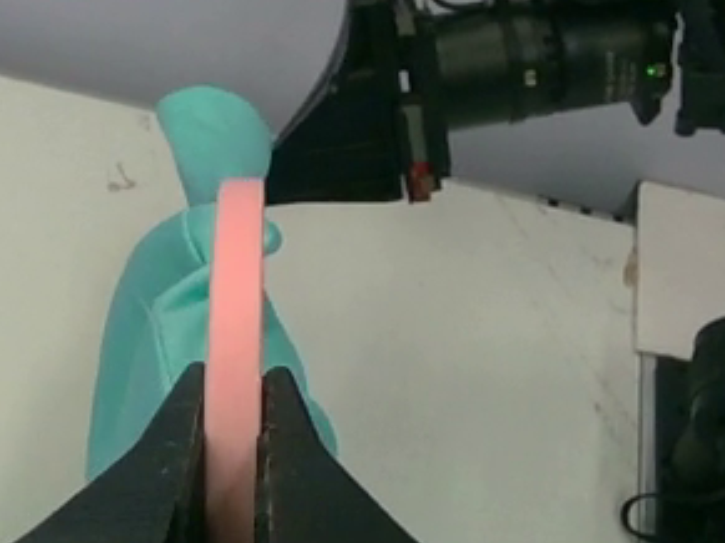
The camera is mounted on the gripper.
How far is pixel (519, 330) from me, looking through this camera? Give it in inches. About 30.8 in
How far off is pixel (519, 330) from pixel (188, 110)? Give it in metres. About 0.428 m
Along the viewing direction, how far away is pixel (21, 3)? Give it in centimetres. About 89.3 cm
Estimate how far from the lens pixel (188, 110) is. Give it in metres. About 0.423 m
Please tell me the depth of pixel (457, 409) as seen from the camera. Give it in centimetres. About 72.3 cm
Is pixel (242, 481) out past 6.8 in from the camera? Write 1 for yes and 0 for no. 0
